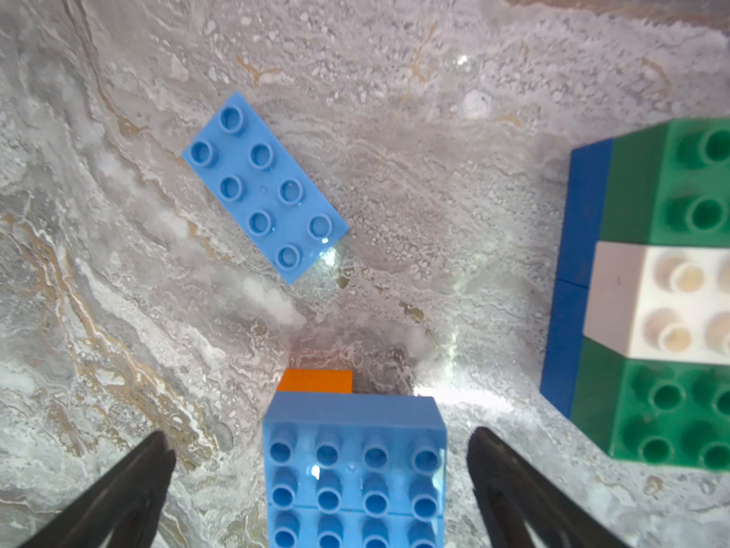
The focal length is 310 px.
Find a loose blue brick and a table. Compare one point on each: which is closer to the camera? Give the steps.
Loose blue brick: pixel (265, 188), depth ≈ 11.6 cm
Table: pixel (28, 238), depth ≈ 15.2 cm
Comparison: 11.6 < 15.2
Closer: loose blue brick
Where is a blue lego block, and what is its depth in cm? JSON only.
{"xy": [352, 473], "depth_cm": 10.4}
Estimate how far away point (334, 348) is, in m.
0.142
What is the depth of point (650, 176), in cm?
8.7
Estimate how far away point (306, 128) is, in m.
0.130
